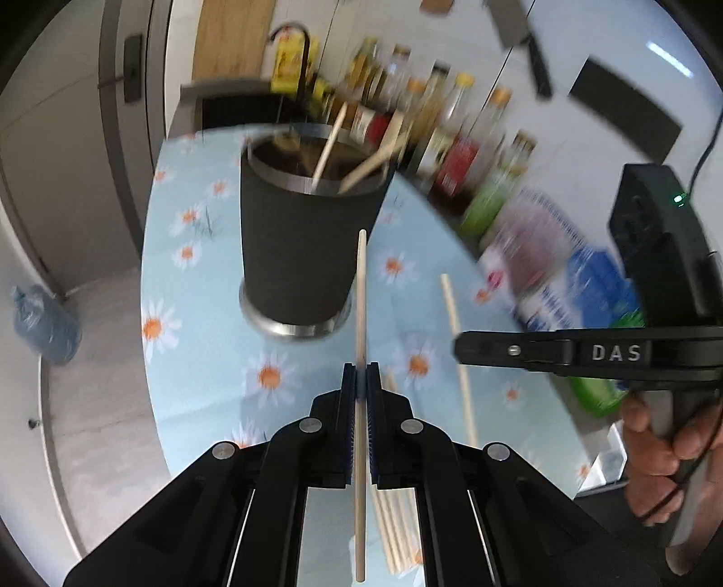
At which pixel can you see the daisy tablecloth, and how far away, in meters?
(203, 342), 0.234 meters

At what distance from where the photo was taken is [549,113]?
28.6 cm

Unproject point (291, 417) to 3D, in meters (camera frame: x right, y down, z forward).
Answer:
(-0.062, 0.099, 0.220)

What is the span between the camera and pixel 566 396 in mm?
311

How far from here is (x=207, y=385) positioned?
0.21 m

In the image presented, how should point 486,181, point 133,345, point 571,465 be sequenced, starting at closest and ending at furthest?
point 571,465
point 486,181
point 133,345

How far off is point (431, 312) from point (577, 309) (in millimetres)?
209

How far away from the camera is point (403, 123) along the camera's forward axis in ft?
1.42

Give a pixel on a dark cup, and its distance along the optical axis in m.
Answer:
[302,235], 0.166 m

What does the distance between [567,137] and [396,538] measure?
0.54 metres

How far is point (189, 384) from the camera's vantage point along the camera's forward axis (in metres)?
0.21

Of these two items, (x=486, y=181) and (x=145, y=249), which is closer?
(x=145, y=249)

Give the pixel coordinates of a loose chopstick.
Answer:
(453, 314)

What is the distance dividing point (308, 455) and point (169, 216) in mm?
389

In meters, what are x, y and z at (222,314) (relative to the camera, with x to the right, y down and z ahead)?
(-0.143, 0.012, 0.257)

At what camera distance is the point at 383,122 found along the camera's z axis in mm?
482

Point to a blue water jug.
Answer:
(43,325)

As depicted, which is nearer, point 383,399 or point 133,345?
point 383,399

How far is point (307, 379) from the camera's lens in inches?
9.64

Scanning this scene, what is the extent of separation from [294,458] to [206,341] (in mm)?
216

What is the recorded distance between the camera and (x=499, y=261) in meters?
0.36
